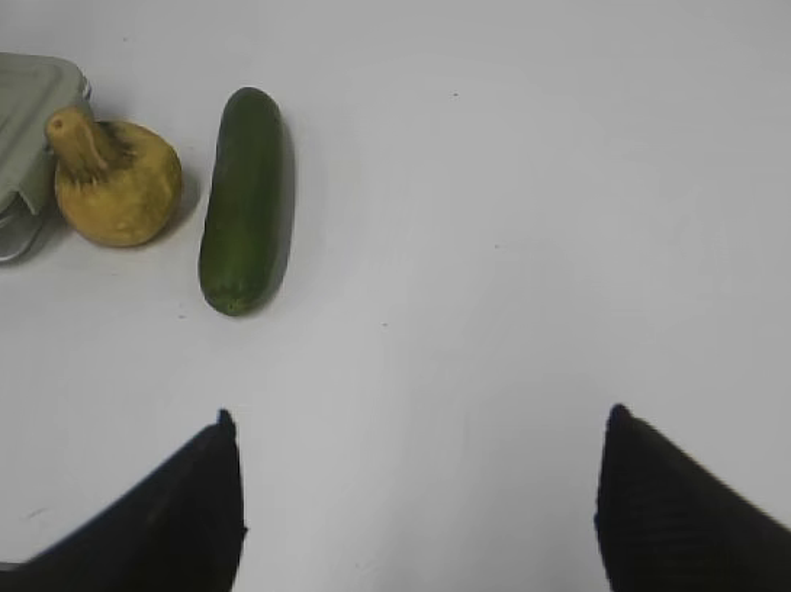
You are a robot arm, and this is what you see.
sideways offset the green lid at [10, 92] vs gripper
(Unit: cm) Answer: 23.5 cm to the left.
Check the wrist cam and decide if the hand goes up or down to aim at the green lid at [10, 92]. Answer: Nudge it up.
